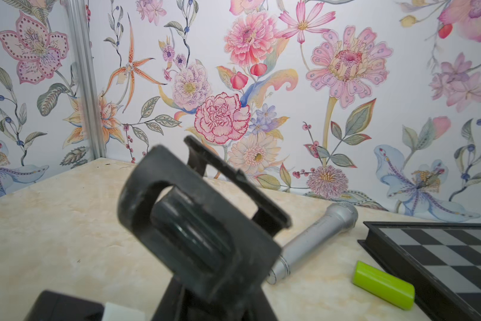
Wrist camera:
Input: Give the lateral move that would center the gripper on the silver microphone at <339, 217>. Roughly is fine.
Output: 22 cm to the right to line up with the silver microphone at <339, 217>.
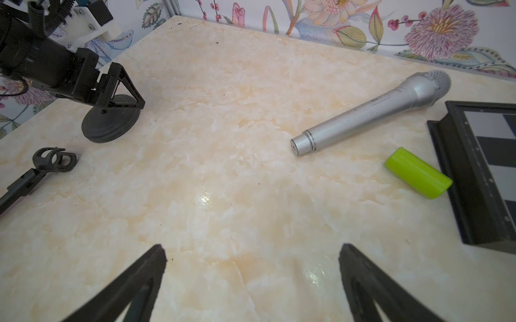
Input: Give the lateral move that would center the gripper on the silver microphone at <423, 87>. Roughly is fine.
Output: 24 cm to the right to line up with the silver microphone at <423, 87>.
